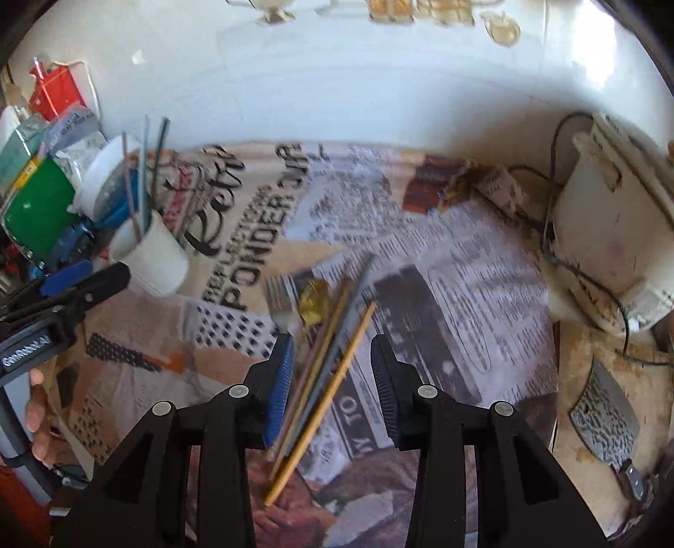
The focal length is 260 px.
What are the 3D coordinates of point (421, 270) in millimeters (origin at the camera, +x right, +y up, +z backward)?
(105, 9, -285)

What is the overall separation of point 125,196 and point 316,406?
505 millimetres

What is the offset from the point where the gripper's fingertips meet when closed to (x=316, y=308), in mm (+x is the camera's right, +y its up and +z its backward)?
(-14, 5, -142)

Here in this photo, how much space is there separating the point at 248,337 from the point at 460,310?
232mm

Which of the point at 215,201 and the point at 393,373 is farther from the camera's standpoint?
the point at 215,201

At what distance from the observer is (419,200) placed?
34.4 centimetres

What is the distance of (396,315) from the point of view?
263mm

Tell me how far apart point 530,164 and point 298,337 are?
0.421m

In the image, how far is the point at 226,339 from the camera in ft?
0.896

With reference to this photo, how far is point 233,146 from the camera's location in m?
0.375

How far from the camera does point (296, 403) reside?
0.743 feet

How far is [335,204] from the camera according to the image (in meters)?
0.356

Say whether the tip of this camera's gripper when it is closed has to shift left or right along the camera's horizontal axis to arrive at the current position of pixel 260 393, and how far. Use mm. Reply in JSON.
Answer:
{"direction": "left", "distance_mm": 25}

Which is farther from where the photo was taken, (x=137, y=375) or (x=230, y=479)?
(x=137, y=375)

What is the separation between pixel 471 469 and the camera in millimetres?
170

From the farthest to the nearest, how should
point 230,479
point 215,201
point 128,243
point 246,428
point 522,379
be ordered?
1. point 215,201
2. point 128,243
3. point 522,379
4. point 246,428
5. point 230,479

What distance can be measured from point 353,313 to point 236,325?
13.3 cm

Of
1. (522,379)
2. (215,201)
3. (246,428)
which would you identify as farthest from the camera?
(215,201)

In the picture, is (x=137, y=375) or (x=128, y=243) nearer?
(x=137, y=375)

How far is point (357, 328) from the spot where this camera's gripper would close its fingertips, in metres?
0.135

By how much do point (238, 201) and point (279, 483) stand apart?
39.2 centimetres

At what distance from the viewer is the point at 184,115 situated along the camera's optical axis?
0.354 metres

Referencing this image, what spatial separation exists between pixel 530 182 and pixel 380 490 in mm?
446

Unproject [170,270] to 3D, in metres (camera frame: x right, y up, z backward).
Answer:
(-0.208, 0.010, -0.296)

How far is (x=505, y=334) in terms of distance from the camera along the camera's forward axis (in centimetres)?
23.3

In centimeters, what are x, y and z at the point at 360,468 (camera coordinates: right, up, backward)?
(2.8, -17.4, -19.1)

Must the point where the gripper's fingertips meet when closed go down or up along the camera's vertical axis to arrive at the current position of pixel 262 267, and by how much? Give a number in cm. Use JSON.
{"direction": "up", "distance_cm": 5.1}
